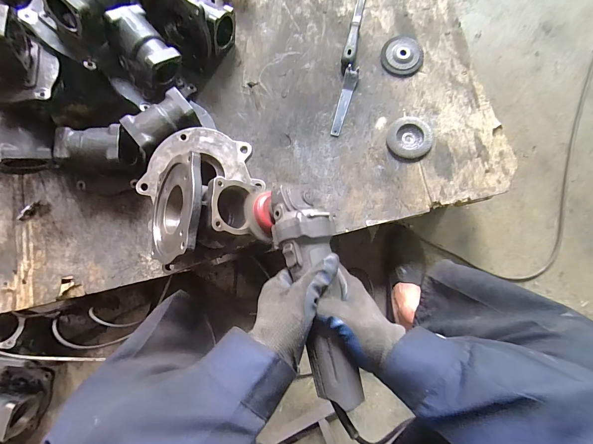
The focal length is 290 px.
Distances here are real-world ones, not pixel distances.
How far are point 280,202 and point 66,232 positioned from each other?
0.545 meters

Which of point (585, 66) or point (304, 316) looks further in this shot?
point (585, 66)

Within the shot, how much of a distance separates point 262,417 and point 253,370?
4.3cm

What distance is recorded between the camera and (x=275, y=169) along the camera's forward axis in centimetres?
66.4

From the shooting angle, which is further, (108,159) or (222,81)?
(222,81)

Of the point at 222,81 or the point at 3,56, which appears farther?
the point at 222,81

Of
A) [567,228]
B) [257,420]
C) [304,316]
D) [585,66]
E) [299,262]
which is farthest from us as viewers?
[585,66]

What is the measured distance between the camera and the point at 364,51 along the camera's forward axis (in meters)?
0.704

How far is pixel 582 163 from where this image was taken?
849mm

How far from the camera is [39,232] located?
25.01 inches

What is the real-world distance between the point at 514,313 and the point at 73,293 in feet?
2.671

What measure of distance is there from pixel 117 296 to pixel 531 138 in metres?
1.206

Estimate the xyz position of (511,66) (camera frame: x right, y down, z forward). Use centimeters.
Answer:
(64.2, -46.6, 88.2)

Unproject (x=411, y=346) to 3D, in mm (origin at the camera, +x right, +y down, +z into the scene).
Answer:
(121, 131, 309)

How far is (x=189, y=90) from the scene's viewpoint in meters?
0.668

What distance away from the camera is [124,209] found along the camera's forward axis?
64.8cm

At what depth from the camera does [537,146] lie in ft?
2.774

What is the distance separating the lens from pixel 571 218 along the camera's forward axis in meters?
0.820

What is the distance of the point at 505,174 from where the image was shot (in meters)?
0.622

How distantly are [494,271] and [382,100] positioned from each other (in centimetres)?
53.1

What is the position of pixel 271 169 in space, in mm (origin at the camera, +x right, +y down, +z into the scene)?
(-57, -117, 663)

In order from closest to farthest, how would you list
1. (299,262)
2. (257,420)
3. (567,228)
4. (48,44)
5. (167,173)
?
(257,420) → (299,262) → (167,173) → (48,44) → (567,228)

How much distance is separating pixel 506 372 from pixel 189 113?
611 mm
